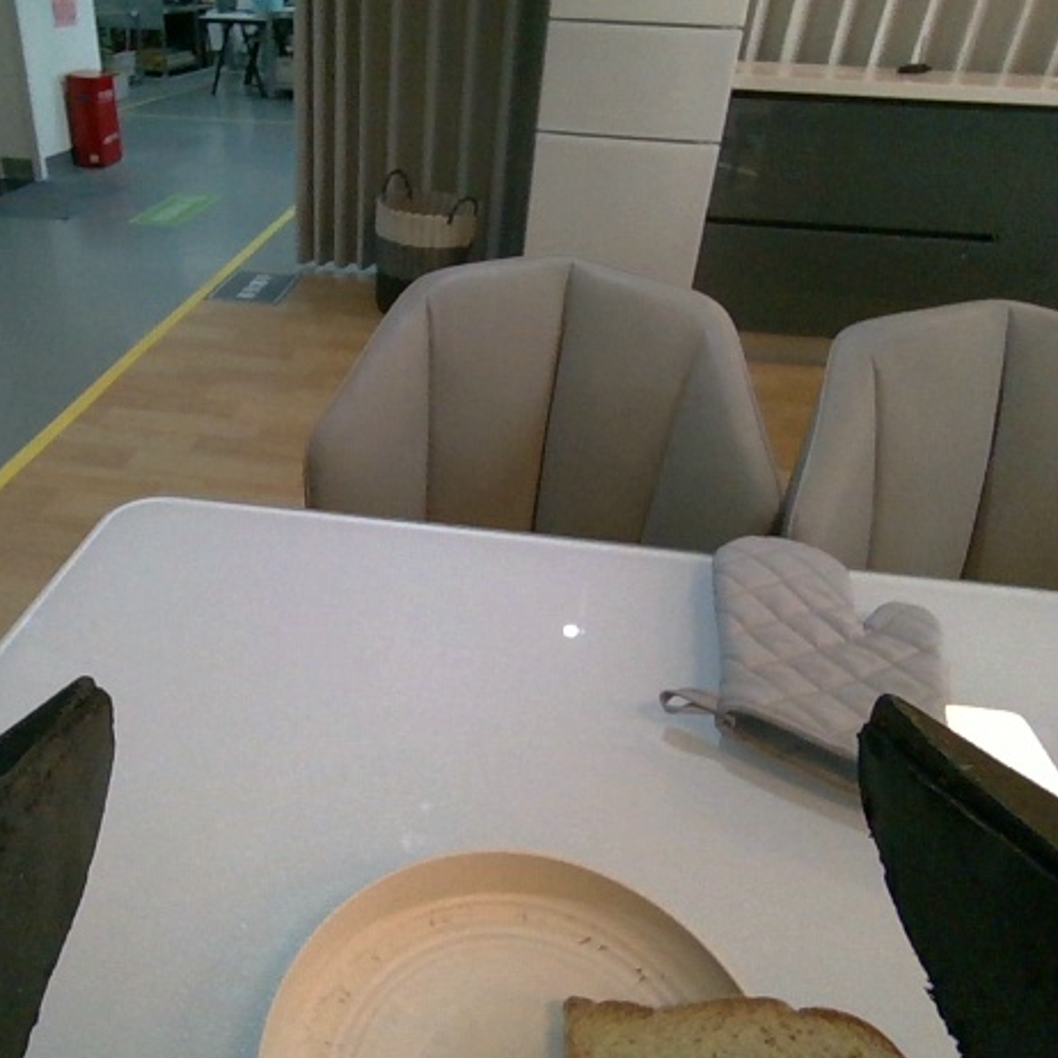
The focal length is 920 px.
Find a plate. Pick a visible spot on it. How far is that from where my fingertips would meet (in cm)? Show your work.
Where the fingertips would meet: at (477, 717), depth ≈ 10.2 cm
Plate: at (468, 960), depth ≈ 43.8 cm
Ahead = object depth - fingertip depth = 43.8 - 10.2 = 33.6 cm
Right of the fingertips ≈ 2.5 cm
Down from the fingertips ≈ 18.9 cm
Total distance = sqrt(ahead^2 + right^2 + down^2) = sqrt(33.6^2 + 2.5^2 + 18.9^2) = 38.6 cm
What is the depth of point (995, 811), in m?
0.079
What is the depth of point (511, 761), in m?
0.568
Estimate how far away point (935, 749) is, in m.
0.088
